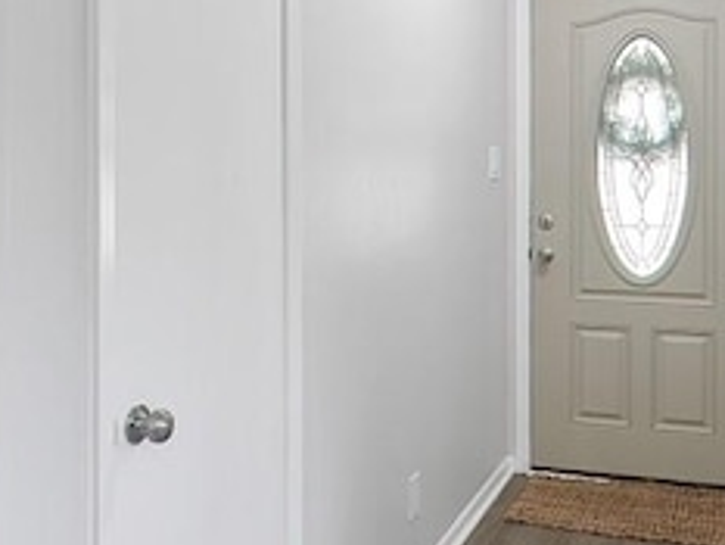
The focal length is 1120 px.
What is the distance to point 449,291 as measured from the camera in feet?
12.6

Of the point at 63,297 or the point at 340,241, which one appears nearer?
the point at 63,297

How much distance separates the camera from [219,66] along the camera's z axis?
212 cm

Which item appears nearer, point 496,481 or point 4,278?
point 4,278

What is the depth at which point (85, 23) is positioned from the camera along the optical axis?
1.68 m

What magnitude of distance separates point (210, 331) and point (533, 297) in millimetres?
2862

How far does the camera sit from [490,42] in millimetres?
4434

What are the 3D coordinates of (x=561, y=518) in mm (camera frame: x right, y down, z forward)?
(747, 919, 4125)

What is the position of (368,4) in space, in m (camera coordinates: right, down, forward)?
(0.02, -0.71, 3.01)

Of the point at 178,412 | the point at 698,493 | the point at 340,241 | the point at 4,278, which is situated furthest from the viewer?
the point at 698,493

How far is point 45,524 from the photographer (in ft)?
5.26

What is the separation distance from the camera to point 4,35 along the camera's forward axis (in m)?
1.49

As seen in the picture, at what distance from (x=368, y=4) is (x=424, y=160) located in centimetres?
67

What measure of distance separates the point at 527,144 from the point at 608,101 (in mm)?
378

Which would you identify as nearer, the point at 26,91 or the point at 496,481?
the point at 26,91

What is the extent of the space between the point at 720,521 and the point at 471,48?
6.47 feet

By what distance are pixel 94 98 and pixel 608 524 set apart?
2930 millimetres

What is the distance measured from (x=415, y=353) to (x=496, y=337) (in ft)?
3.98

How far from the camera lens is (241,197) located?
2.22m

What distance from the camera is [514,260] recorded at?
187 inches

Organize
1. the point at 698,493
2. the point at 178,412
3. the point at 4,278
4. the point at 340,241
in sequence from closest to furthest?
1. the point at 4,278
2. the point at 178,412
3. the point at 340,241
4. the point at 698,493

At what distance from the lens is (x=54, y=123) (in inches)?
63.3

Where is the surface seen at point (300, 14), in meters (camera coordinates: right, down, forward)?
(-0.13, -0.56, 2.50)
